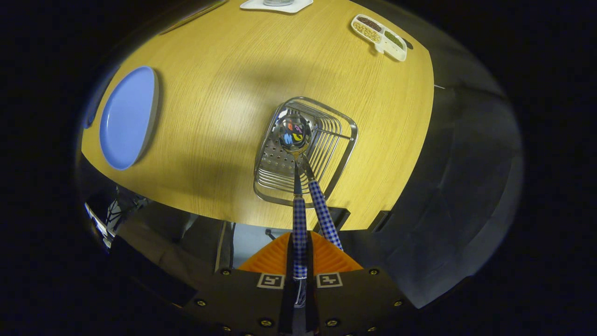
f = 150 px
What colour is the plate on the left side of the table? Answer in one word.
Blue
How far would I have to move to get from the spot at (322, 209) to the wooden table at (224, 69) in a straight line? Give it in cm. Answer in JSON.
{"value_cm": 24.6}
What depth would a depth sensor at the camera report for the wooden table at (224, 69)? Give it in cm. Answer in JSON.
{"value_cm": 14.5}
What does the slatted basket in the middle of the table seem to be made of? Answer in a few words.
Shiny metal
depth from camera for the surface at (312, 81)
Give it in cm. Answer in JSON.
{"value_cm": 18.9}
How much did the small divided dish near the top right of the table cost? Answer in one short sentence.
I can't tell its price from the photo.
